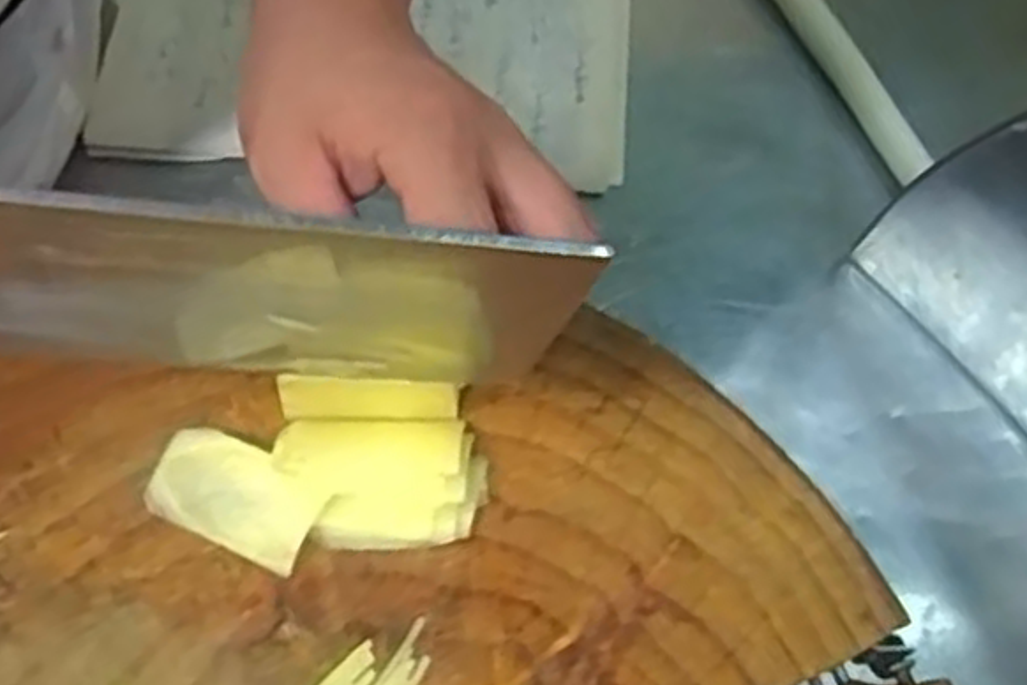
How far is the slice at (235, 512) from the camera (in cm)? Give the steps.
Edge pixels: (160, 455), (312, 531)
True size ≈ 5.0 cm
Size in pixels = √((312 - 160)² + (531 - 455)²) = 170 px
Focal length ≈ 1130 px
Depth = focal length × true size / size in pixels = 1130 × 5.0 / 170 = 33.2 cm
